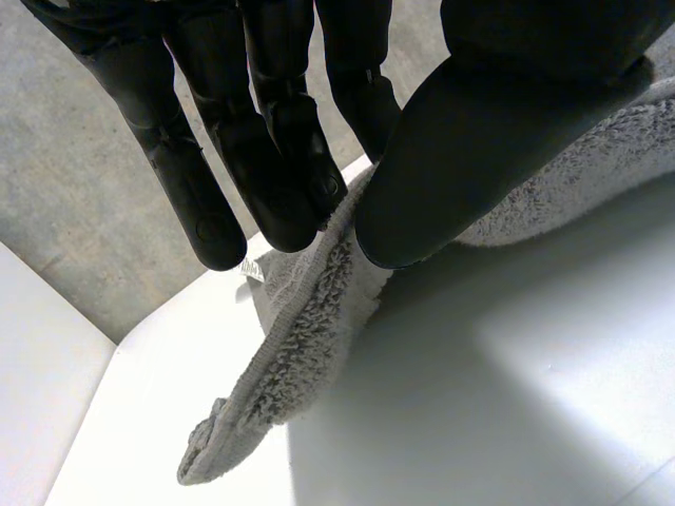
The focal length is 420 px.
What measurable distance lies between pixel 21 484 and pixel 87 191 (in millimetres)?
355

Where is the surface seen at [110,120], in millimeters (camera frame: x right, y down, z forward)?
(-294, -175, 528)

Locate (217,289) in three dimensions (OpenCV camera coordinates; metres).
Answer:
(-0.150, 0.041, 0.514)

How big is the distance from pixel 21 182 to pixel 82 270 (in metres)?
0.13

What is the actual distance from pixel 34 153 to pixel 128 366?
0.29 meters

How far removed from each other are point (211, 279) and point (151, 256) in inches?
4.03

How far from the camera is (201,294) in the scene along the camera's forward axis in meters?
0.54

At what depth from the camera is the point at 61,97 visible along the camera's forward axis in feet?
1.66

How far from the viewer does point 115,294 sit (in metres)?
0.59

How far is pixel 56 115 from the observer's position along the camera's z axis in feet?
1.68

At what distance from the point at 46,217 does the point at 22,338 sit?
0.588ft

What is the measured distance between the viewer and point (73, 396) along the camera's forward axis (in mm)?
440

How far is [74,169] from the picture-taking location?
53.2 centimetres

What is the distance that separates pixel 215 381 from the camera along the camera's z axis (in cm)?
33.2

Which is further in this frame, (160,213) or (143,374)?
(160,213)

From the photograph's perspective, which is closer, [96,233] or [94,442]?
[94,442]

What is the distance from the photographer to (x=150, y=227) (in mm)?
577

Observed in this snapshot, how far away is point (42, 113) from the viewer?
50.6 cm

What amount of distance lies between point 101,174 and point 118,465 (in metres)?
0.38

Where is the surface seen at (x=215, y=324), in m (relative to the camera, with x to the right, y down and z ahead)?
(-0.127, 0.070, 0.427)
